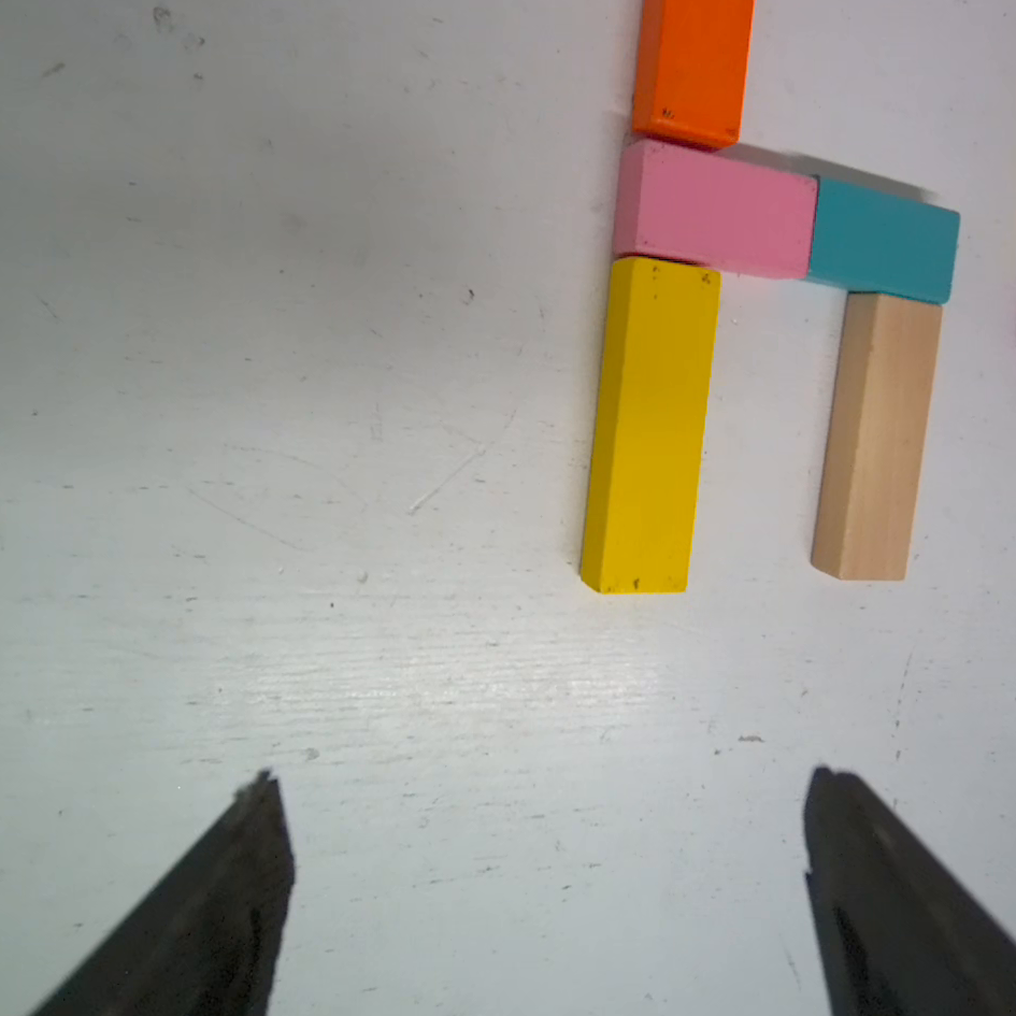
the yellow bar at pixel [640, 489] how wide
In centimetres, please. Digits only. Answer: 3.2
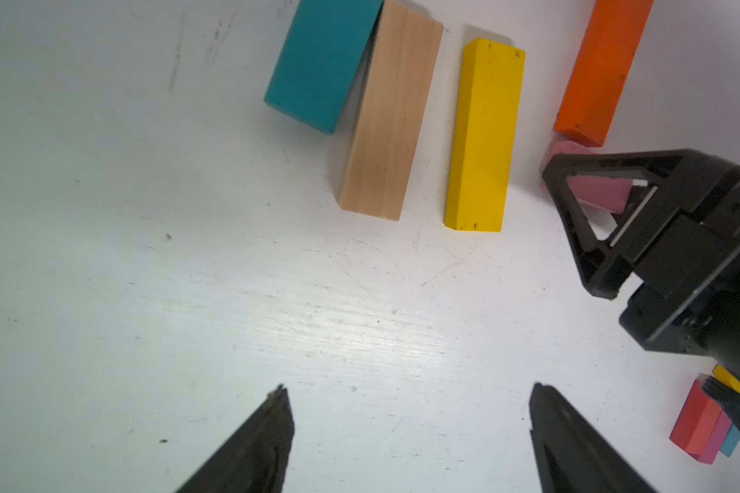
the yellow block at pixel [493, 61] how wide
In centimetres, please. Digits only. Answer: 3.1
